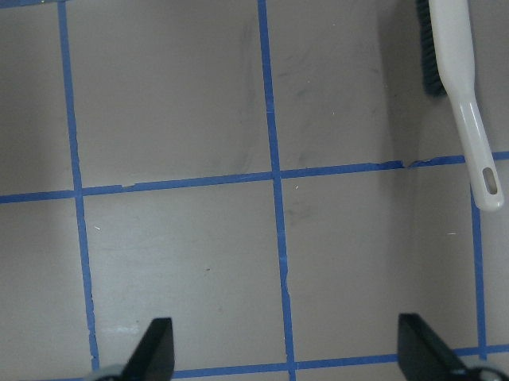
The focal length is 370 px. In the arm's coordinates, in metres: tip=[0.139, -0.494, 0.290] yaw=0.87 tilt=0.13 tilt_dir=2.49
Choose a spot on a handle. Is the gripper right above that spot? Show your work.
Handle: at (487, 190)
Going straight down, the gripper lands at: (270, 244)
Offset right in the image ≈ 0.210 m
Offset up in the image ≈ 0.060 m
Image right, in the arm's axes = (cos(yaw), sin(yaw)) = (cos(0.87), sin(0.87)) = (0.645, 0.764)
Image up, in the arm's axes = (-sin(yaw), cos(yaw)) = (-0.764, 0.645)
Move = offset right × image right + offset up × image up = 0.210 × (0.645, 0.764) + 0.060 × (-0.764, 0.645) = (0.090, 0.199) m
New position = tip + move = (0.139, -0.494) + (0.090, 0.199) = (0.229, -0.295) m
Distance to move = √(0.090² + 0.199²) = 0.218 m
Lined up (within 0.02 m)? 0.218 ≥ 0.02, so no
